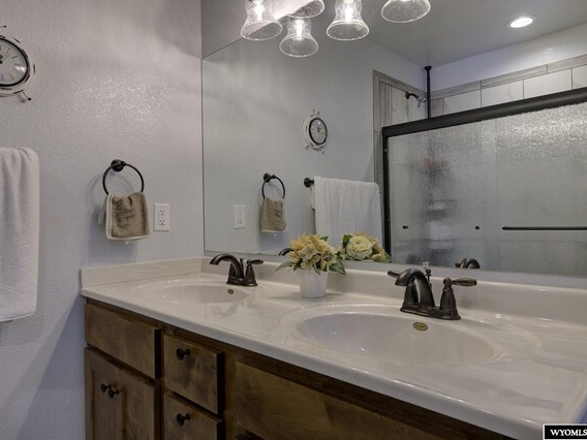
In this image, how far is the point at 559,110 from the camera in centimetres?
94

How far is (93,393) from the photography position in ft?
4.46

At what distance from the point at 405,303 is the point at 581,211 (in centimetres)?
46

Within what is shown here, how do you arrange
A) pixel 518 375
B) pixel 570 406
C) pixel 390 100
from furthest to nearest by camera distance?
pixel 390 100 → pixel 518 375 → pixel 570 406

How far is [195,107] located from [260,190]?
0.52 meters

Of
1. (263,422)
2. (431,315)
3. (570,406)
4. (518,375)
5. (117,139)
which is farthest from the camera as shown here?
(117,139)

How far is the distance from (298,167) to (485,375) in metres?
1.07

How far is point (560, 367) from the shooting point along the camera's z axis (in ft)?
2.06

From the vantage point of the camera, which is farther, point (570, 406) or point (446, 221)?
point (446, 221)

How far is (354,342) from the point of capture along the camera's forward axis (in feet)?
3.28

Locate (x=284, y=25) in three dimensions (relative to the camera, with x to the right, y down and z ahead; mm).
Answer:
(-35, -770, 1531)

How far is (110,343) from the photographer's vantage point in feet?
4.12

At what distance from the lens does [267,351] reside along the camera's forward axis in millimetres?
755

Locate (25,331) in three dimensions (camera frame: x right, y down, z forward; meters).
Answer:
(-0.90, 0.37, 1.29)

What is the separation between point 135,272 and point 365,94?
3.63 feet

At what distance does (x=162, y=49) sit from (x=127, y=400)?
4.54 ft

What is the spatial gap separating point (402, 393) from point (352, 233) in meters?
0.78

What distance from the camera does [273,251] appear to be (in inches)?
62.5

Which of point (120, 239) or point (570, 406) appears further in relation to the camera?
point (120, 239)

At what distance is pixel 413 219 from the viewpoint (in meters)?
1.18

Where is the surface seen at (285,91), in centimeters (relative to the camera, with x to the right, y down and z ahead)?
(-3, -52, 157)

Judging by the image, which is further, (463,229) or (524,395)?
(463,229)

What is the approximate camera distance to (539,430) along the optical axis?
448mm
